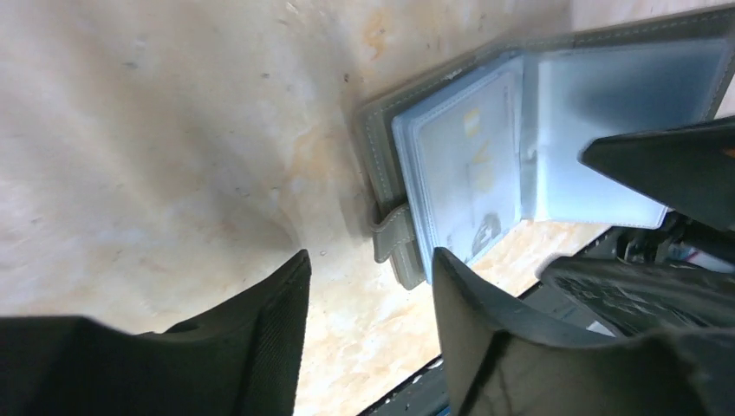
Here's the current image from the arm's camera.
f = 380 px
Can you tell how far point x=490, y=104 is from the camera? About 151 millimeters
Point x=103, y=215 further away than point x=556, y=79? No
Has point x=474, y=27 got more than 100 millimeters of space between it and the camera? Yes
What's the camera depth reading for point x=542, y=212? About 201 millimeters
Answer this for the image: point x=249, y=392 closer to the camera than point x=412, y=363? Yes
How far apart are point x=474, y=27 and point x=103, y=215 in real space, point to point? About 146 millimeters
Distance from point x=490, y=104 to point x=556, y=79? About 33 millimeters
